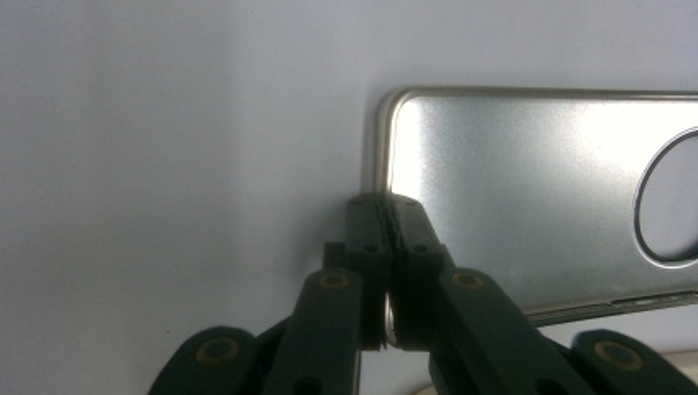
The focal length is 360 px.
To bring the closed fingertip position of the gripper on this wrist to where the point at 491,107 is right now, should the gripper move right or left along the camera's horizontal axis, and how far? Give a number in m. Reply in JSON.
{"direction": "right", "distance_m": 0.036}

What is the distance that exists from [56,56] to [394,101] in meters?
0.084

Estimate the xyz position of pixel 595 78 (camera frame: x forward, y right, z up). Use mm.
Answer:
(122, 85, 41)

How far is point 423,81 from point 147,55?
0.074 m

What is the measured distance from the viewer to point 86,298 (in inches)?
3.77

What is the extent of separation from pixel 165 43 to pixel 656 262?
0.192 metres

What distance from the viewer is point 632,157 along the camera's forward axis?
0.134 metres

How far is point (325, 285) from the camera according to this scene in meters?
0.067

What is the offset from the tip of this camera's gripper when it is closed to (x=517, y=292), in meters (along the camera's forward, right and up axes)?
(0.011, 0.050, -0.026)

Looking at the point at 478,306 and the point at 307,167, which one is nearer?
the point at 478,306

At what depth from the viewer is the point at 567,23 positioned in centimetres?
11.4

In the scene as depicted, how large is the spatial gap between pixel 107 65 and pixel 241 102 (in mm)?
31

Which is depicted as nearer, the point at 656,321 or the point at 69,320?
the point at 69,320

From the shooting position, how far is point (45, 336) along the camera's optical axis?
9.5cm

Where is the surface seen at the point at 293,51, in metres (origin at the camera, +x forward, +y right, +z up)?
(0.095, -0.015, 0.039)

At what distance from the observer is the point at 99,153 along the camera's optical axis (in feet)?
0.291

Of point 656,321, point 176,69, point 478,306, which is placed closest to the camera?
point 478,306

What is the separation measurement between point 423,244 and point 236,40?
69mm

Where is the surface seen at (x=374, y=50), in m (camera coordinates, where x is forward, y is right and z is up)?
(0.100, 0.007, 0.041)

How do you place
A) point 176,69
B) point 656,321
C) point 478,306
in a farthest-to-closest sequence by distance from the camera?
point 656,321 → point 176,69 → point 478,306

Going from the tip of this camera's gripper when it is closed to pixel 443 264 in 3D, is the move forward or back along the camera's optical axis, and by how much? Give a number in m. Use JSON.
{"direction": "back", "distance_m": 0.038}

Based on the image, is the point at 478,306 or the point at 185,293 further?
the point at 185,293

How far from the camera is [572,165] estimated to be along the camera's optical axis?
0.121 meters

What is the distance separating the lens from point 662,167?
138 millimetres

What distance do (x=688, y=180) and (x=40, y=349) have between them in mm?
232

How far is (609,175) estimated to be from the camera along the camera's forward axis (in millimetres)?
129

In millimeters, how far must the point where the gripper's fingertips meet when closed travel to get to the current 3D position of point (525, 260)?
53
